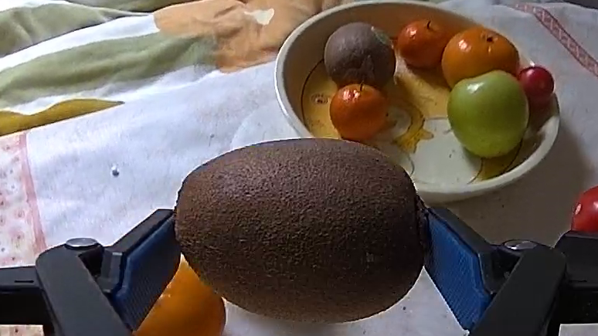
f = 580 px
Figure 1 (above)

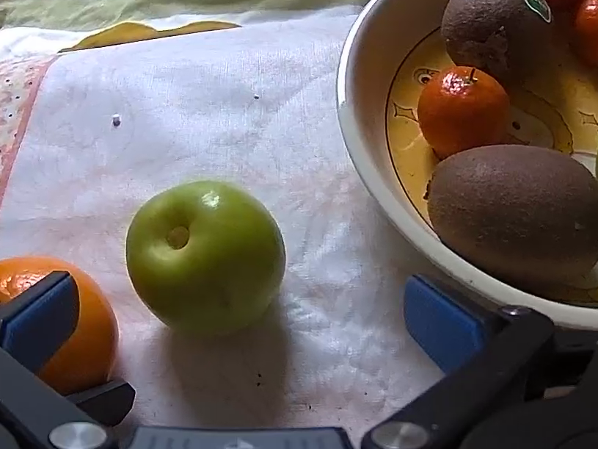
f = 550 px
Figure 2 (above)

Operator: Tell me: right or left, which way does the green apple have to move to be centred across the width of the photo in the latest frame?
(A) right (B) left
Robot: (A)
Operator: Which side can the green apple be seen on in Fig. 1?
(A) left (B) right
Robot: (B)
